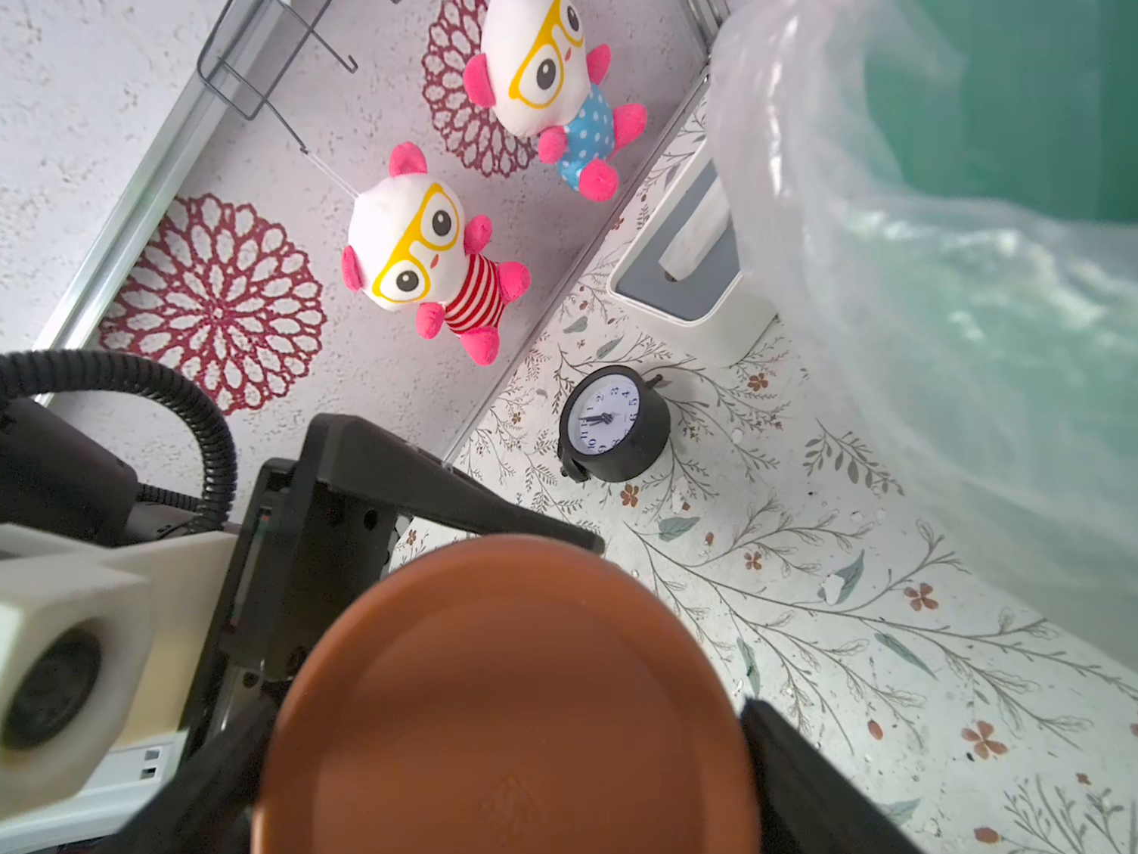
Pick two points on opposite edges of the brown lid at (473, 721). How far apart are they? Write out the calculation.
Real size ~ 6.7 cm
Opposite edges: (278, 721), (736, 721)
Apparent size = 736 - 278 = 458 px
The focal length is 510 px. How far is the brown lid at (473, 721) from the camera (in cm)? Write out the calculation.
Distance from the camera = focal length * real size / apparent size = 510 * 6.7 / 458 = 7.5 cm
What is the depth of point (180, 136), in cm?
43.2
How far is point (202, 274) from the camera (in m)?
0.502
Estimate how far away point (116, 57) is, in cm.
41.1
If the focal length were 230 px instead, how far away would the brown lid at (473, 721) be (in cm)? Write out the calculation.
Distance from the camera = focal length * real size / apparent size = 230 * 6.7 / 458 = 3.4 cm
